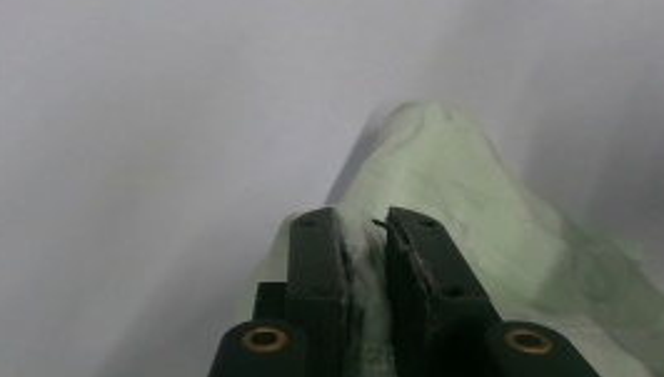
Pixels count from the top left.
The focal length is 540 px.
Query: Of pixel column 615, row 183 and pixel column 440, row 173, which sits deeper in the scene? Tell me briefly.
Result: Pixel column 615, row 183, I'd say.
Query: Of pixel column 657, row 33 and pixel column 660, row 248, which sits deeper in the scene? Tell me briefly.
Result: Pixel column 657, row 33 is further away.
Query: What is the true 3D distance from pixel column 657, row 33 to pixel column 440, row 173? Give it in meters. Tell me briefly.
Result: I'd say 0.143 m.
